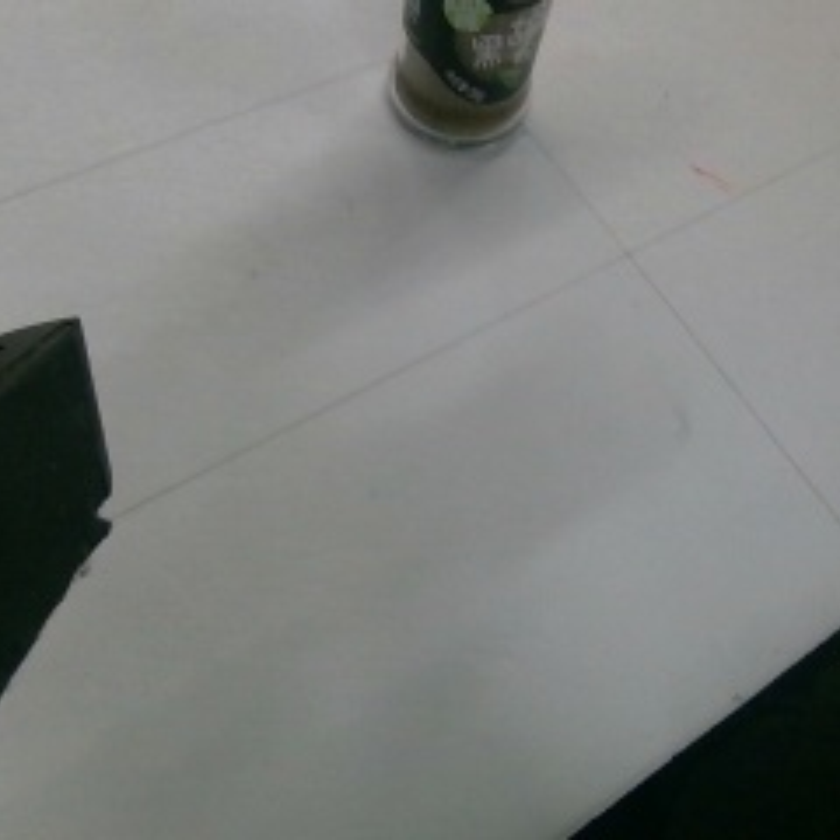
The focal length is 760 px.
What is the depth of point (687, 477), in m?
0.187
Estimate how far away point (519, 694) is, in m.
0.162
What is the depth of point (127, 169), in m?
0.203
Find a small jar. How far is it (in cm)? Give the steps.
Position in the image: (467, 57)
Edges: (393, 73), (530, 73)
Apparent span = 530 - 393 = 137 px
Real span ≈ 3.7 cm
Depth = focal length * real span / apparent span = 760 * 3.7 / 137 = 20.5 cm
